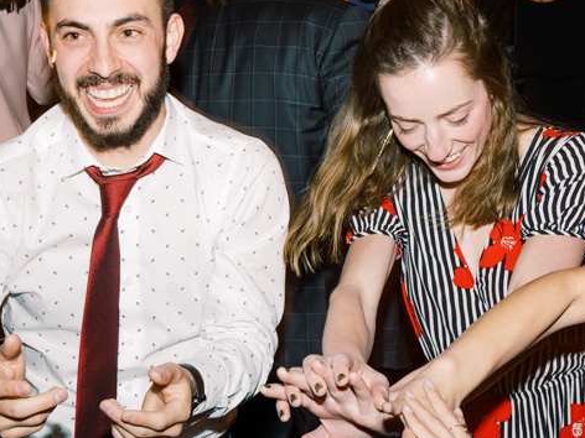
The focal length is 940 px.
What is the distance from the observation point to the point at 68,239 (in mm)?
1527

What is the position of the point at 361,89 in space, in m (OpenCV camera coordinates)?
(0.14, -0.26, 1.89)

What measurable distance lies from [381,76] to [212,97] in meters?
0.83

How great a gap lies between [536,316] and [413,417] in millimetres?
328

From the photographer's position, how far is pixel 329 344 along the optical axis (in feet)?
5.47

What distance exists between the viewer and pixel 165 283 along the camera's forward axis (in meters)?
1.54

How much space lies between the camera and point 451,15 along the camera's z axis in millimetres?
1712

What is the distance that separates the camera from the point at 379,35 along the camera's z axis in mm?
1735

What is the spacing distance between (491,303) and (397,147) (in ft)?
1.19

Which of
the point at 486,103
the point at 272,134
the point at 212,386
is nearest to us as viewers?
the point at 212,386

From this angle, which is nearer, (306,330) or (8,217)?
(8,217)

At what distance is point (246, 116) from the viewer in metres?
2.43

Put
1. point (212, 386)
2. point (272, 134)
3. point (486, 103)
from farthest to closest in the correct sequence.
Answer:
point (272, 134), point (486, 103), point (212, 386)

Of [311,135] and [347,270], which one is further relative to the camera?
[311,135]

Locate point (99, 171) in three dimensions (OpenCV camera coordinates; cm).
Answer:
(-31, -8, 153)

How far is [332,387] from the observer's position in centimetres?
146

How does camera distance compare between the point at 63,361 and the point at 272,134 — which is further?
the point at 272,134

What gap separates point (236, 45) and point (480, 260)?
957 mm

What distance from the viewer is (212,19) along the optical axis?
248cm

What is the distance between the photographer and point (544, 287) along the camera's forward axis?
1.51 meters

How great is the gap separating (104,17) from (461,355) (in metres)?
0.76

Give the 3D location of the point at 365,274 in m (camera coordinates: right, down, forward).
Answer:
(0.14, 0.11, 1.84)

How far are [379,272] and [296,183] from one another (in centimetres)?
65
